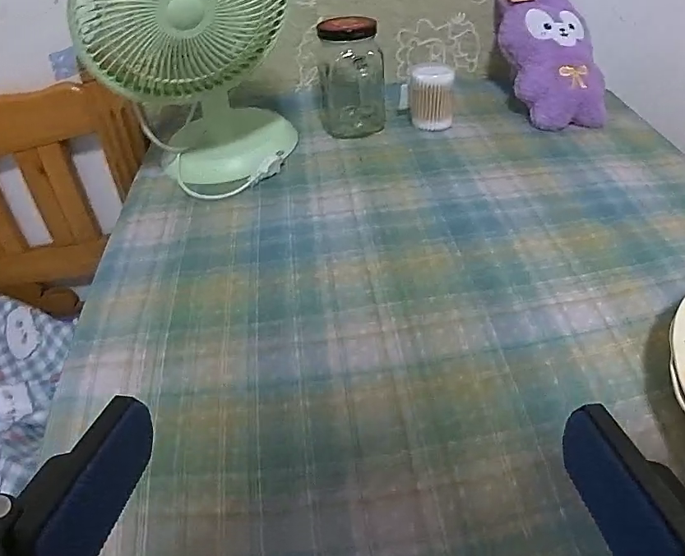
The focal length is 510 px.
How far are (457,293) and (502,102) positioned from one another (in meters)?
0.403

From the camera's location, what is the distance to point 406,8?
630 millimetres

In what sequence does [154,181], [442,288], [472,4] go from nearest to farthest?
[442,288], [154,181], [472,4]

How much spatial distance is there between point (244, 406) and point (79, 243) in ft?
2.046

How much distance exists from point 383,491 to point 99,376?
0.766 feet

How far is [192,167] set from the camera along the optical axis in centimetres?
56.2

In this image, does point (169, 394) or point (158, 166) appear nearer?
point (169, 394)

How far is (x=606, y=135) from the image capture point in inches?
23.27

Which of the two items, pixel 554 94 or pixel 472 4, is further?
pixel 472 4

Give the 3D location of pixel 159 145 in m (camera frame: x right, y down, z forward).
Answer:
(-0.242, -0.172, 0.617)

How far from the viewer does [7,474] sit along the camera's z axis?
460mm

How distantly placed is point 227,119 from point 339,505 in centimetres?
46.4

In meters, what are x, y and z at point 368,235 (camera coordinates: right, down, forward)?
(0.024, -0.039, 0.465)

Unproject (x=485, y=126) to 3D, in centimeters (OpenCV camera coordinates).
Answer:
(18.6, -19.5, 61.7)

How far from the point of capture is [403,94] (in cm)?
61.4

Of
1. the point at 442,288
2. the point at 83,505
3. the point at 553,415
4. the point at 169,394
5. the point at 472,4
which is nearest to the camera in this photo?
the point at 83,505

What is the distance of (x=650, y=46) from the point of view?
674mm

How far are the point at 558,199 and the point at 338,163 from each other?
9.78 inches

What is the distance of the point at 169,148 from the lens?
23.09 inches

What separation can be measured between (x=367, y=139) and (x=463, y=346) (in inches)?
13.23

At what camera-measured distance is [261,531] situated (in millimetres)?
269

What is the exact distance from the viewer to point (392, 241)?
456 mm

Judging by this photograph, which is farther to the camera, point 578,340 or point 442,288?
point 442,288
